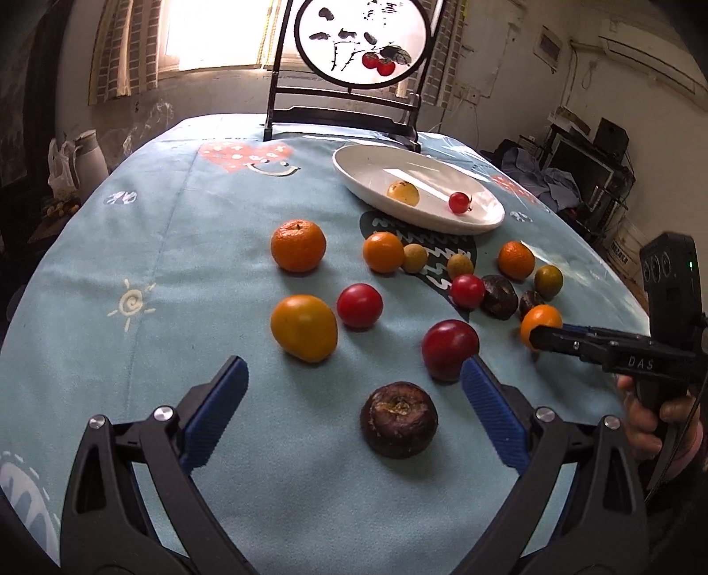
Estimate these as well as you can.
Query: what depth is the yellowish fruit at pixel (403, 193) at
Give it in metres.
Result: Roughly 0.294 metres from the viewpoint.
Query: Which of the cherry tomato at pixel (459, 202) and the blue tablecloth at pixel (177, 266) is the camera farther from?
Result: Farther: the cherry tomato
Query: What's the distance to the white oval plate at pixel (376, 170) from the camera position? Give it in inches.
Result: Its depth is about 16.1 inches.
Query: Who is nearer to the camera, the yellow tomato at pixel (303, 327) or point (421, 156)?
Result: The closer one is the yellow tomato at pixel (303, 327).
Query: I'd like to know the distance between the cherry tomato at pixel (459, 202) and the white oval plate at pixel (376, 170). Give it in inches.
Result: About 5.7 inches.
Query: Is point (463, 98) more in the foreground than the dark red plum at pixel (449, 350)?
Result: no
